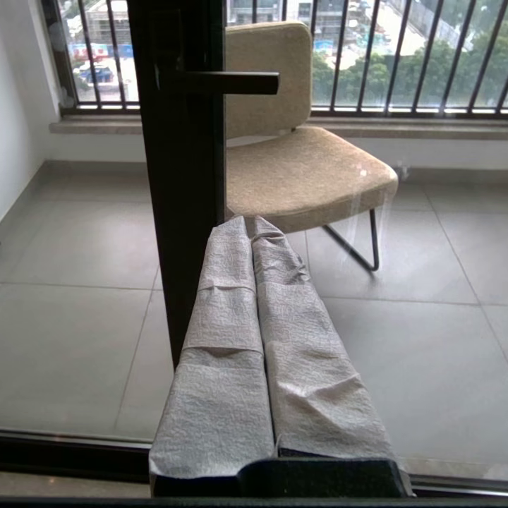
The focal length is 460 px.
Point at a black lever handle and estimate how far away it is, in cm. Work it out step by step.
Pixel: (207, 82)
Edge pixels: (158, 81), (278, 83)
Size in pixels = √((278 - 158)² + (83 - 81)²) = 120 px
True size ≈ 11.7 cm
Depth = focal length × true size / size in pixels = 460 × 11.7 / 120 = 44.9 cm
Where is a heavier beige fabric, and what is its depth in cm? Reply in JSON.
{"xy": [267, 46], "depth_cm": 160.4}
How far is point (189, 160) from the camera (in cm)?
51.7
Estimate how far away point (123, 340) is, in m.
1.527
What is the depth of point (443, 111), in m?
2.036
